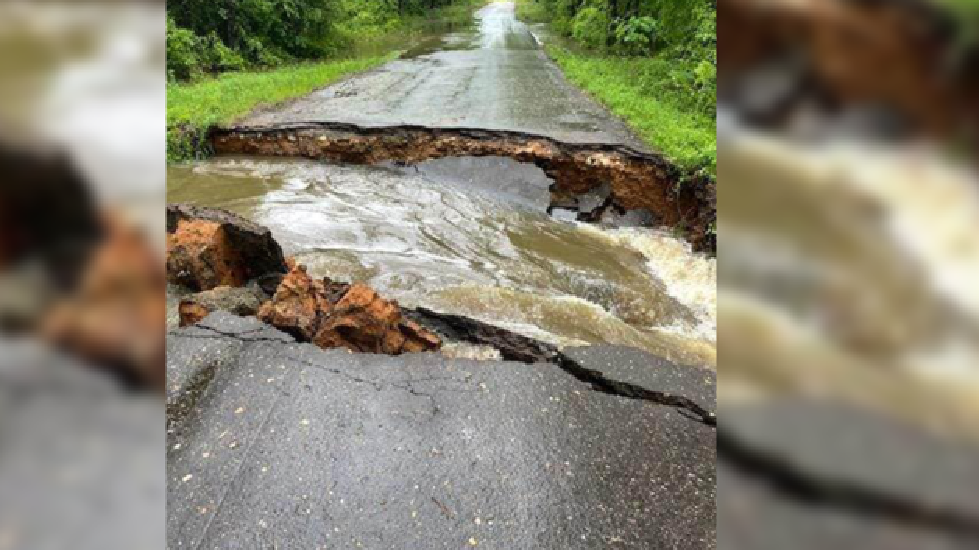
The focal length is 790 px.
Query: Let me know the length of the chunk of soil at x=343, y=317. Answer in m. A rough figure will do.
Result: 1.0 metres
